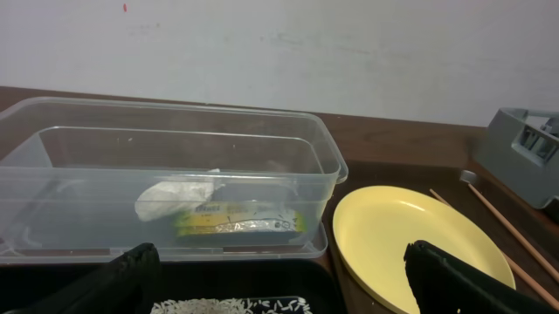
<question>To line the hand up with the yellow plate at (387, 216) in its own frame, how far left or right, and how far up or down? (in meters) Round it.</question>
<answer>right by 0.13 meters / down by 0.15 meters</answer>
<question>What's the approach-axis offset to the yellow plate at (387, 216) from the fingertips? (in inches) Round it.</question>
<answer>9 inches</answer>
